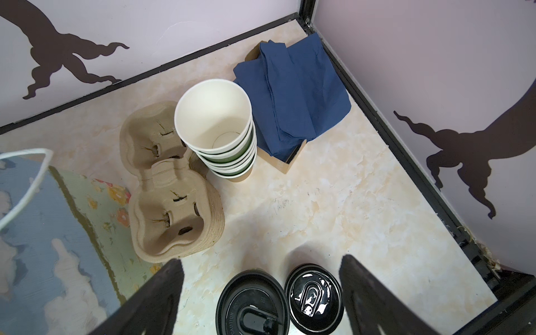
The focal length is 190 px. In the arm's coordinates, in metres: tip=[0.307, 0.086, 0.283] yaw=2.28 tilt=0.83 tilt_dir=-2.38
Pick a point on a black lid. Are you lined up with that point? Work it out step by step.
Black lid: at (252, 310)
Where the gripper would land, going straight down: (266, 243)
Offset right in the image ≈ -0.017 m
Offset up in the image ≈ -0.062 m
Image right, in the arm's axes = (cos(yaw), sin(yaw)) = (cos(2.28), sin(2.28)) = (-0.651, 0.759)
Image up, in the arm's axes = (-sin(yaw), cos(yaw)) = (-0.759, -0.651)
Move = offset right × image right + offset up × image up = -0.017 × (-0.651, 0.759) + (-0.062) × (-0.759, -0.651) = (0.058, 0.027) m
Goal = tip + move = (0.307, 0.086) + (0.058, 0.027) = (0.365, 0.113) m
Length of the move = √(0.058² + 0.027²) = 0.064 m
Lined up (within 0.02 m)? 0.064 ≥ 0.02, so no
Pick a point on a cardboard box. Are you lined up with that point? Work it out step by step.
Cardboard box: at (281, 165)
Where the gripper would land, going straight down: (266, 243)
Offset right in the image ≈ 0.031 m
Offset up in the image ≈ 0.129 m
Image right, in the arm's axes = (cos(yaw), sin(yaw)) = (cos(2.28), sin(2.28)) = (-0.651, 0.759)
Image up, in the arm's axes = (-sin(yaw), cos(yaw)) = (-0.759, -0.651)
Move = offset right × image right + offset up × image up = 0.031 × (-0.651, 0.759) + 0.129 × (-0.759, -0.651) = (-0.118, -0.060) m
Goal = tip + move = (0.307, 0.086) + (-0.118, -0.060) = (0.189, 0.026) m
Length of the move = √((-0.118)² + (-0.060)²) = 0.132 m
Lined up (within 0.02 m)? 0.132 ≥ 0.02, so no
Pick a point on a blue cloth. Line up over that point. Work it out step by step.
Blue cloth: at (291, 83)
Where the gripper would land, going straight down: (266, 243)
Offset right in the image ≈ 0.056 m
Offset up in the image ≈ 0.285 m
Image right, in the arm's axes = (cos(yaw), sin(yaw)) = (cos(2.28), sin(2.28)) = (-0.651, 0.759)
Image up, in the arm's axes = (-sin(yaw), cos(yaw)) = (-0.759, -0.651)
Move = offset right × image right + offset up × image up = 0.056 × (-0.651, 0.759) + 0.285 × (-0.759, -0.651) = (-0.253, -0.143) m
Goal = tip + move = (0.307, 0.086) + (-0.253, -0.143) = (0.054, -0.057) m
Length of the move = √((-0.253)² + (-0.143)²) = 0.291 m
Lined up to begin with (within 0.02 m)? 0.291 ≥ 0.02, so no
